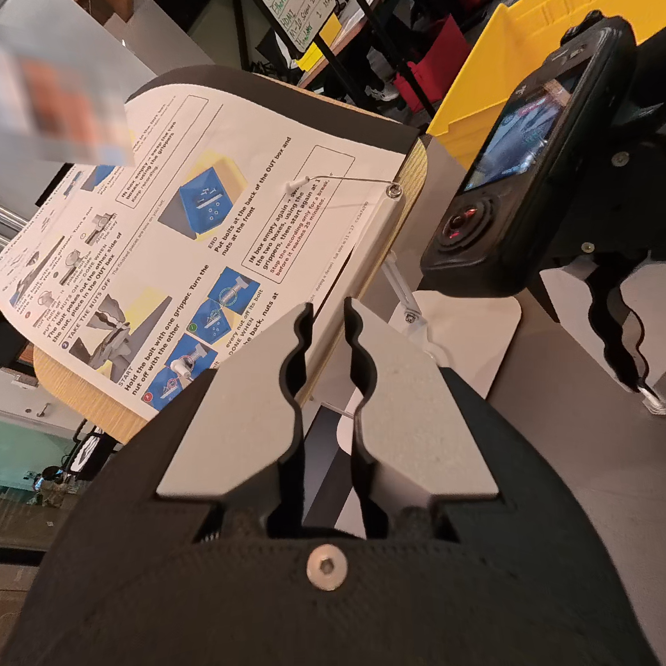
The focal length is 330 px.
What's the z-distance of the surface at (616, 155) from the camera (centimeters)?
Around 13.6 centimeters
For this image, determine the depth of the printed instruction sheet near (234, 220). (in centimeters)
Around 28.3 centimeters
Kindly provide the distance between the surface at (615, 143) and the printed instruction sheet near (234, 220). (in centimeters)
Around 24.8 centimeters
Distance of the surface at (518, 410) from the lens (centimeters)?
Around 28.4 centimeters
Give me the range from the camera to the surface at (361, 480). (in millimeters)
Around 74 millimeters
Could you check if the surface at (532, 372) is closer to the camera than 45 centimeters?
Yes
